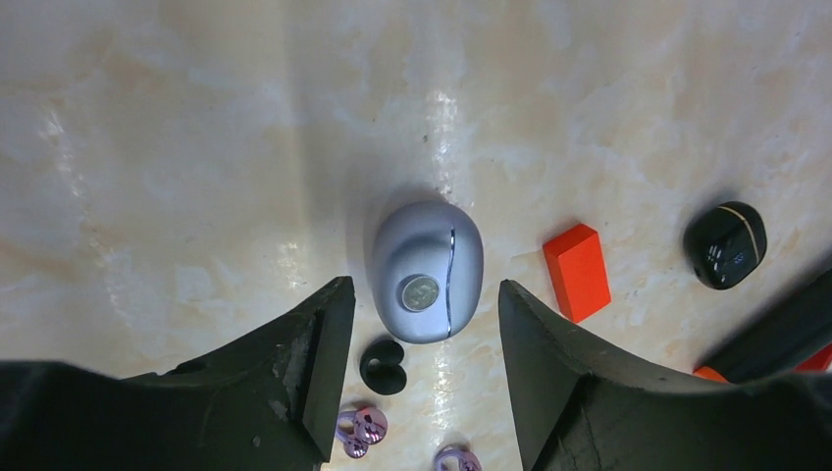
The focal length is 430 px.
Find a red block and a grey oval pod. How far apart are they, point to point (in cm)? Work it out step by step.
Red block: at (573, 254), depth: about 21.1 cm
Grey oval pod: at (426, 274), depth: about 16.8 cm
Difference in the image plane: about 7.4 cm
Depth difference = 21.1 - 16.8 = 4.3 cm
Distance = sqrt(difference in the image plane^2 + depth difference^2) = sqrt(7.4^2 + 4.3^2) = 8.6 cm
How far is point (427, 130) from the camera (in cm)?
17.3
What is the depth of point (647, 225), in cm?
24.0
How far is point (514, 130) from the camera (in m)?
0.19
